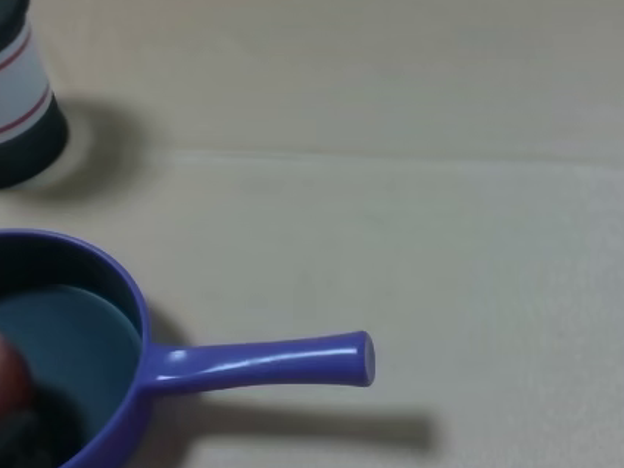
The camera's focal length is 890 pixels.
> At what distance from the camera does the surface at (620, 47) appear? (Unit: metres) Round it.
Roughly 0.59 metres.
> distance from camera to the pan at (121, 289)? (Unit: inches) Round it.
Roughly 17 inches.
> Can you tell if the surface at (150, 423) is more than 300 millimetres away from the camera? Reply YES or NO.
YES.
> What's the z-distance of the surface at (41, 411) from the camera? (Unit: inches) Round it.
Roughly 16 inches.
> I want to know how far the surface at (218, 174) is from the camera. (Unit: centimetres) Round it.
Roughly 52 centimetres.
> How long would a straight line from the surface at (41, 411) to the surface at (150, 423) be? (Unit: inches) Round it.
Roughly 2 inches.
